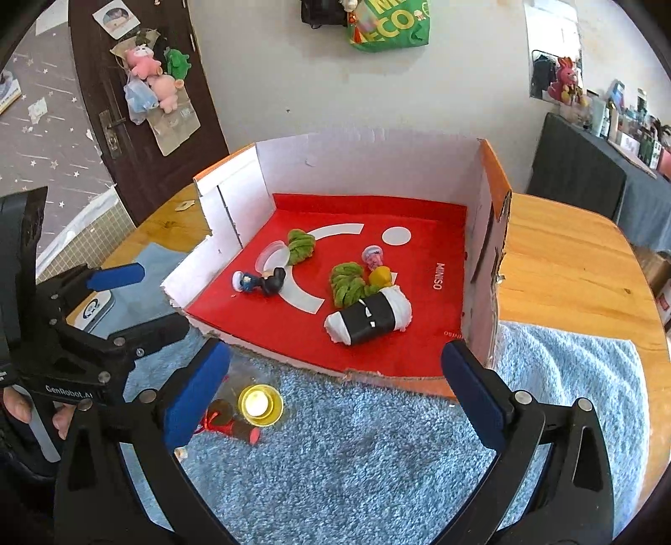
Where along the depth axis is pixel [272, 219], counting from the camera?
Answer: 355 millimetres
please estimate depth for pixel [267, 330]
Answer: 212 millimetres
How much depth separates pixel [481, 219] from pixel [328, 214]?
Answer: 123 millimetres
the depth at pixel [432, 280]?
Answer: 225 millimetres
Please identify which of pixel [150, 232] and pixel [372, 214] is nearest the camera.
Answer: pixel [372, 214]
